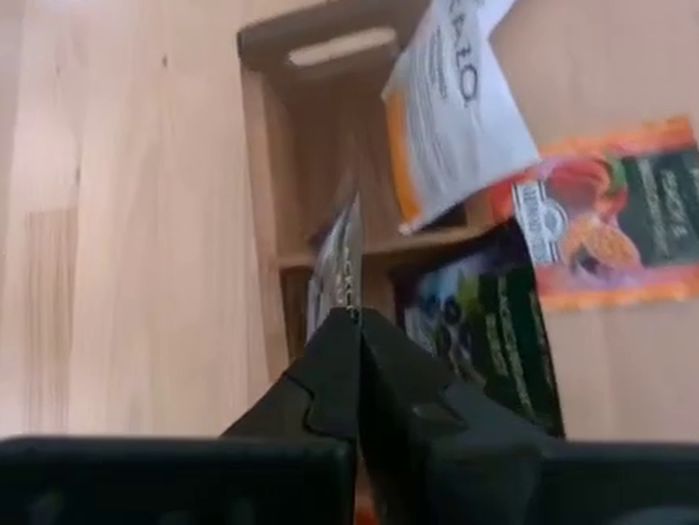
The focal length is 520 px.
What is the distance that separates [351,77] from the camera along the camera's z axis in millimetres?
206

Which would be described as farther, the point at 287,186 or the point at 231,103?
the point at 231,103

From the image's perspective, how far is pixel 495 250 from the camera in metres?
0.15

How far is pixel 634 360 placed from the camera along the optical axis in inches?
7.66

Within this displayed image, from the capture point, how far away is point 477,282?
0.16m

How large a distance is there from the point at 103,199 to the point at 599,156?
8.89 inches

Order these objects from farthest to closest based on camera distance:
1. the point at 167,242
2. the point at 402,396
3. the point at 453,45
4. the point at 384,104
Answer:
the point at 167,242 > the point at 384,104 > the point at 453,45 > the point at 402,396

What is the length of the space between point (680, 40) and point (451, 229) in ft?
0.42

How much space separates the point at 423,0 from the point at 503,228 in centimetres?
7.8

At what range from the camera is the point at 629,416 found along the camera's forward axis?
192 mm

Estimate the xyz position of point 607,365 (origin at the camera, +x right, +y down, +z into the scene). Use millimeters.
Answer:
(92, 37, 196)

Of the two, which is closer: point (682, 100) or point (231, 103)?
point (682, 100)

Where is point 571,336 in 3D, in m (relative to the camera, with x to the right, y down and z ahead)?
(0.082, 0.027, 0.200)

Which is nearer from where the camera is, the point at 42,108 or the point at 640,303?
the point at 640,303

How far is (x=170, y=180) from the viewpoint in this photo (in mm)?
247

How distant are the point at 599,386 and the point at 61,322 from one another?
240 mm

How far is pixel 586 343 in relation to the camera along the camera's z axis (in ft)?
0.65

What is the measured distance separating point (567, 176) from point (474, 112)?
79 mm

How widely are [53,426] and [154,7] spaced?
223 millimetres

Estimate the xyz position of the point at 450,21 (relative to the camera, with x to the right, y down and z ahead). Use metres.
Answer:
(0.029, -0.071, 0.154)

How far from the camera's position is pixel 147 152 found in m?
0.25

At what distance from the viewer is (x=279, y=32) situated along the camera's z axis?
17.4 centimetres

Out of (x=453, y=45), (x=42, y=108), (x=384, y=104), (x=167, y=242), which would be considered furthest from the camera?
(x=42, y=108)
